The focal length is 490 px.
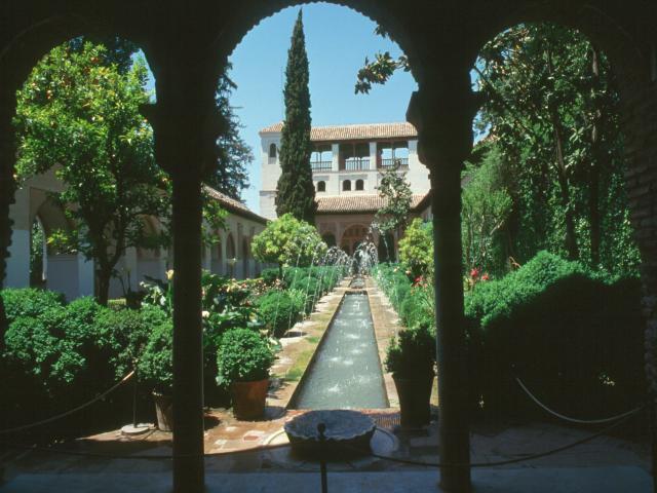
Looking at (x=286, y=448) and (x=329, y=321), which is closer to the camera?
(x=286, y=448)

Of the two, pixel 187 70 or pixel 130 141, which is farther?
pixel 130 141

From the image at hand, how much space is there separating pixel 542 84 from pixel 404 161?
3554 centimetres

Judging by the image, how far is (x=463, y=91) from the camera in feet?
11.7

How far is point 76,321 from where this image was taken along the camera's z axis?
539 cm

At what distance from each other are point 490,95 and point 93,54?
6.68 metres

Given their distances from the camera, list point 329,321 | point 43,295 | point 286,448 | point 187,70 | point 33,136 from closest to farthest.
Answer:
point 187,70 → point 286,448 → point 43,295 → point 33,136 → point 329,321

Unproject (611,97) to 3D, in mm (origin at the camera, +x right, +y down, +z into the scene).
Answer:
(4045, -2136, 6996)

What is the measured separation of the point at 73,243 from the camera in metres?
8.46

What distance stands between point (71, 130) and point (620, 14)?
721 cm

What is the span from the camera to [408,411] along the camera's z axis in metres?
5.17

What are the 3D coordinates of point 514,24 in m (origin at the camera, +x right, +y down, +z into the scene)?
(1.50, -1.79, 3.94)

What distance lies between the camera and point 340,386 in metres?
8.07

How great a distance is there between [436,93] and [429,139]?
336mm

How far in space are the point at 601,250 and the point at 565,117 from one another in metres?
2.61

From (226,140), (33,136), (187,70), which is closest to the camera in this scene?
(187,70)

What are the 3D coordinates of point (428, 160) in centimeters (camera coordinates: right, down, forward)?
(74, -63, 360)

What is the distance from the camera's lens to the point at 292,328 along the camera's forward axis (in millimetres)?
12164

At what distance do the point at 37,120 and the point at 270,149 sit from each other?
3670 cm

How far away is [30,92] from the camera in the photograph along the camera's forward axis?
8031 mm

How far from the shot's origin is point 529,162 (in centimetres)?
894

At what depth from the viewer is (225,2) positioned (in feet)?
12.2

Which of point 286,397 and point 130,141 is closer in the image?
point 286,397
